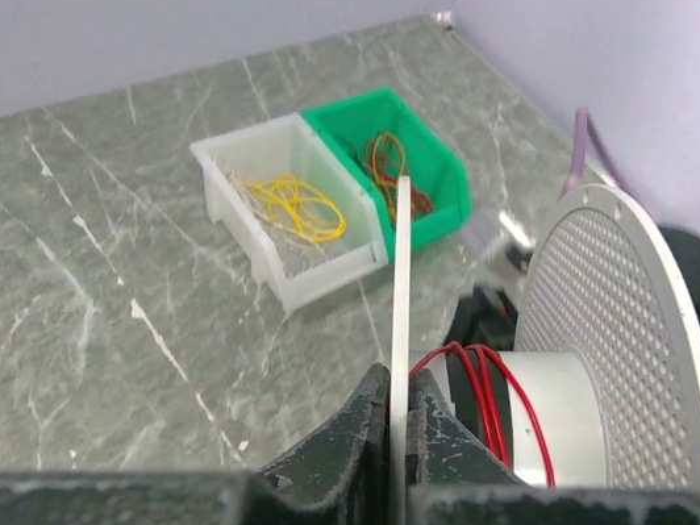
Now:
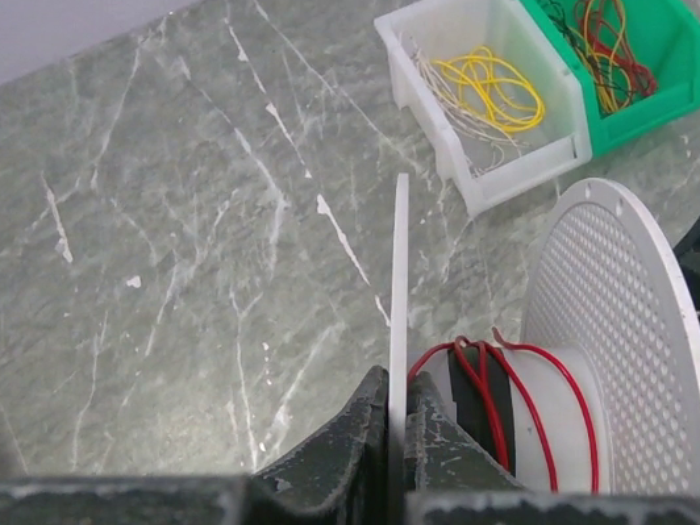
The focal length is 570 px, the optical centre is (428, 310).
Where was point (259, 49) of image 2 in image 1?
[65, 166]
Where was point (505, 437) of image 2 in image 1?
moved
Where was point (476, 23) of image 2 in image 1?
[282, 153]
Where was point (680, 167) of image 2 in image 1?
[459, 271]
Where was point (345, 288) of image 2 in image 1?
[163, 388]
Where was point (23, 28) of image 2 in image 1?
out of view
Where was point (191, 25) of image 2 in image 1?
out of view
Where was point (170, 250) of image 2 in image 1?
out of view
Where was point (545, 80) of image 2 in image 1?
[345, 200]
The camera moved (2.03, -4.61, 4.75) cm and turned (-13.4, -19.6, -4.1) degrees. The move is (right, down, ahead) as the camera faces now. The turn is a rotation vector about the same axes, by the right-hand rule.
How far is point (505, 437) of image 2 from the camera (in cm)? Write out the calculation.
Same point in image 1: it moved, so can't triangulate
Estimated depth ~ 16.8 cm
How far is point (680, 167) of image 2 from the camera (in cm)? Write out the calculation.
Same point in image 1: (459, 271)
Lens distortion: small
Without the rotation = (459, 271) rotated by (13.4, 19.6, 4.1) degrees = (682, 132)
Shift in y = 132 - 167 = -35 px
Pixels from centre = 132 - 310 = -178 px
Depth = (focal length * move down - pixels from centre * move ahead) / shift = (570 * (-4.61) - (-178) * 4.75) / (-35) = (-2627.7 - (-845.5)) / (-35) = -1782.2 / (-35) = 50.9 cm
